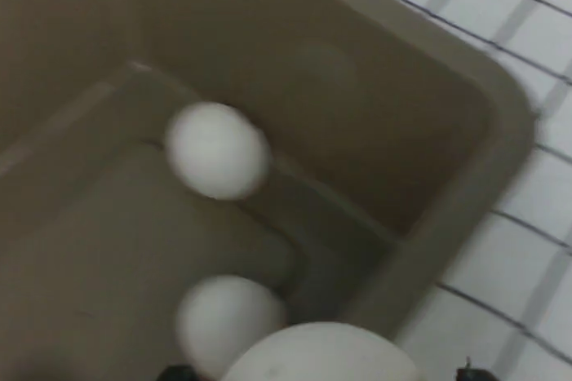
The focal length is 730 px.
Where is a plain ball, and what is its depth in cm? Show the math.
Pixel: (215, 143)
Endpoints: (178, 113), (255, 190)
Size in pixels = sqrt((255 - 178)**2 + (190 - 113)**2) = 109 px
Real size ~ 4.7 cm
Depth = focal length * real size / size in pixels = 730 * 4.7 / 109 = 31.5 cm
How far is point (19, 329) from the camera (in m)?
0.29
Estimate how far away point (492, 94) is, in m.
0.26
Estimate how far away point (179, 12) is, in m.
0.33
